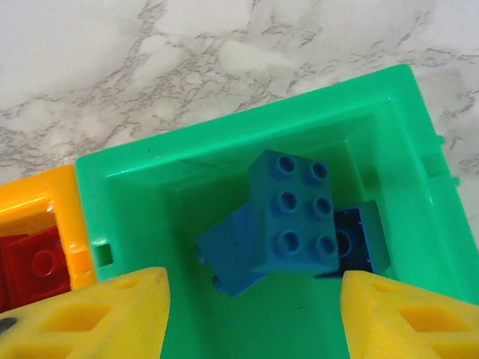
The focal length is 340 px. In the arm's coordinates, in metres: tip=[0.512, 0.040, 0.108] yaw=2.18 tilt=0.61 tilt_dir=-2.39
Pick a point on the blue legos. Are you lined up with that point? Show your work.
Blue legos: at (290, 214)
Spot straight below the gripper: (265, 267)
Gap right in the image ≈ 0.010 m
Gap up in the image ≈ 0.021 m
Image right, in the arm's axes = (cos(yaw), sin(yaw)) = (cos(2.18), sin(2.18)) = (-0.572, 0.820)
Image up, in the arm's axes = (-sin(yaw), cos(yaw)) = (-0.820, -0.572)
Move = gap right × image right + gap up × image up = 0.010 × (-0.572, 0.820) + 0.021 × (-0.820, -0.572) = (-0.023, -0.004) m
Goal = tip + move = (0.512, 0.040) + (-0.023, -0.004) = (0.489, 0.036) m
Length of the move = √((-0.023)² + (-0.004)²) = 0.023 m
Lined up (within 0.02 m)? 0.023 ≥ 0.02, so no
